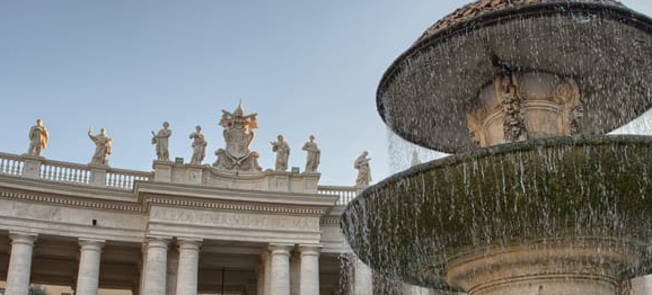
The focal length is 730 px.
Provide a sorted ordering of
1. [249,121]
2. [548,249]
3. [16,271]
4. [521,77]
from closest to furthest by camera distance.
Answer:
[548,249]
[521,77]
[16,271]
[249,121]

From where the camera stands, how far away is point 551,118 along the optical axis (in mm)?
10296

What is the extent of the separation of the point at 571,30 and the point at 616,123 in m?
2.74

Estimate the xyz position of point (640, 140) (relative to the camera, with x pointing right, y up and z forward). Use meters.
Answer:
(3.26, 0.08, 7.46)

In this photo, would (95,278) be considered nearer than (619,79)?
No

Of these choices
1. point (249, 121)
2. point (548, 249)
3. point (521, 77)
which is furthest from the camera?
point (249, 121)

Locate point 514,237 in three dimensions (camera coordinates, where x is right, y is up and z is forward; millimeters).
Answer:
(2218, -1053, 8460)

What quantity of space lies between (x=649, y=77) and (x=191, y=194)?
19677 millimetres

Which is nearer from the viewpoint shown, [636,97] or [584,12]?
[584,12]

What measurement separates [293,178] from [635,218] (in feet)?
73.3

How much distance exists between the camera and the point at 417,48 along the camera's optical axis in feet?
33.3

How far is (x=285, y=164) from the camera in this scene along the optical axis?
30726 mm

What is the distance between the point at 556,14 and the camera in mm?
9282

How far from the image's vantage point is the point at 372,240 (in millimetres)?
9805

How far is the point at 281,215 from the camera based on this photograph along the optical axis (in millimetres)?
28756

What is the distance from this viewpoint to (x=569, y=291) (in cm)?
862

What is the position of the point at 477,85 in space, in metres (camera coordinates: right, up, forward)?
(2.26, 0.93, 10.79)

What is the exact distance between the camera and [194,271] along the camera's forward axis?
27.1 metres

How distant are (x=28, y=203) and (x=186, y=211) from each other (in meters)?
5.68

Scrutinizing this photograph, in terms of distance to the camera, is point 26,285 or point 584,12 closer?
point 584,12

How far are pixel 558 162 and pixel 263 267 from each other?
23.7m

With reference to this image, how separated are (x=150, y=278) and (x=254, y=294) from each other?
9.72 meters

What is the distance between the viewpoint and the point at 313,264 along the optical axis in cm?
2826
